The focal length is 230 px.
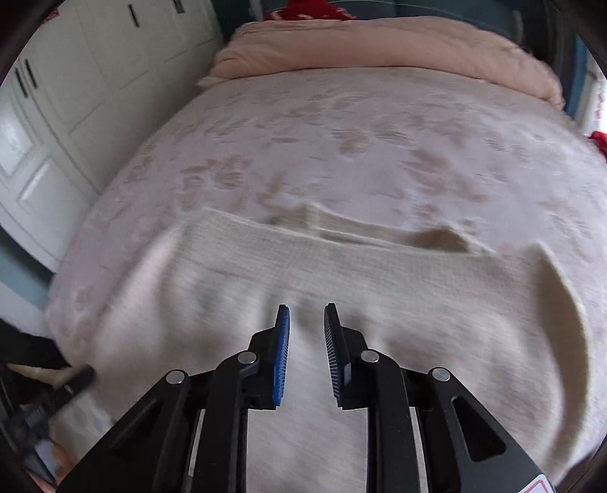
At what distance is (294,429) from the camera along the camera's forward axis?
0.435 ft

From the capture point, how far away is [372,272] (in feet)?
0.602

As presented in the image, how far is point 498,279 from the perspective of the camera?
15.1 cm

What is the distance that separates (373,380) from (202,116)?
2.339 ft

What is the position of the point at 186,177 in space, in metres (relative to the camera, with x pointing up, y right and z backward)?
(0.136, -0.209, -0.362)

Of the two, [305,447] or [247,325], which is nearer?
[305,447]

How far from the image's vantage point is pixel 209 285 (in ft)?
0.657

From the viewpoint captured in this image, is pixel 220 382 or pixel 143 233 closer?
pixel 220 382

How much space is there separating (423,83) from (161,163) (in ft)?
2.298

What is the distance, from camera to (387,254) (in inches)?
7.63

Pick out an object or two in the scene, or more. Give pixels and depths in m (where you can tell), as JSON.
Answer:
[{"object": "pale pink bedspread", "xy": [341, 144], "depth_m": 0.329}, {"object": "folded peach quilt", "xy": [379, 49]}, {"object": "cream knitted garment", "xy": [341, 288], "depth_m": 0.179}]

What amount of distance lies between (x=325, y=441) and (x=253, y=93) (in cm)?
75.8

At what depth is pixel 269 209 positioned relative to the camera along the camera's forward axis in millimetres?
278

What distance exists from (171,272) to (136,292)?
0.055m

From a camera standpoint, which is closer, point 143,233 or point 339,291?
point 339,291

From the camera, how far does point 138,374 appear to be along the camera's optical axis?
17.3 cm

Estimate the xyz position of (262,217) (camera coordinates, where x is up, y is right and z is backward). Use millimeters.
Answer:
(44, -51, -273)

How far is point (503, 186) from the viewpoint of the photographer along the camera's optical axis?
238 mm
